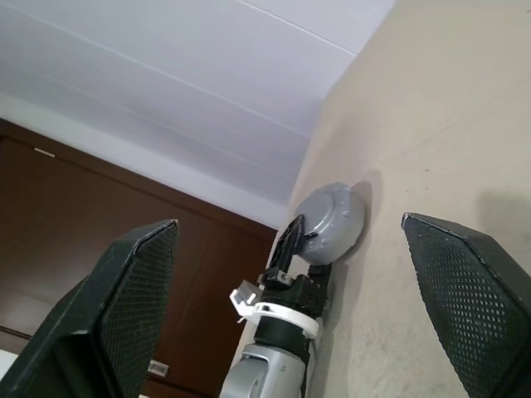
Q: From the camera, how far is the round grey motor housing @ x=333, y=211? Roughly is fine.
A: 33 cm
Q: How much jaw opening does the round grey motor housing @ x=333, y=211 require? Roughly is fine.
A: 6 cm
